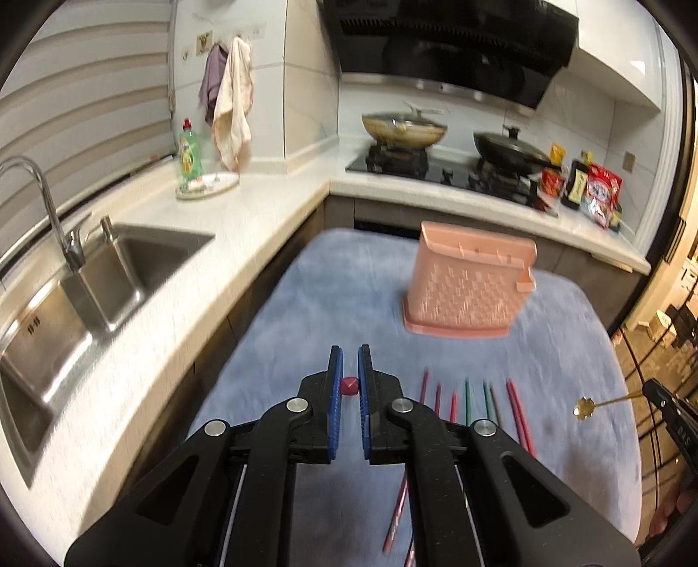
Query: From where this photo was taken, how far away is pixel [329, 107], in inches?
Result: 38.9
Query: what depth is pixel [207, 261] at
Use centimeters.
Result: 40.3
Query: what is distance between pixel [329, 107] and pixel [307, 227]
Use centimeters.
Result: 70.4
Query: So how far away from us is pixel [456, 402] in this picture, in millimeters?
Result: 298
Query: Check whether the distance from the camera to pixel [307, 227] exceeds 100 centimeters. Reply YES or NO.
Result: NO
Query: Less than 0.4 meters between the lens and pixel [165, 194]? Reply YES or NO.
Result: NO
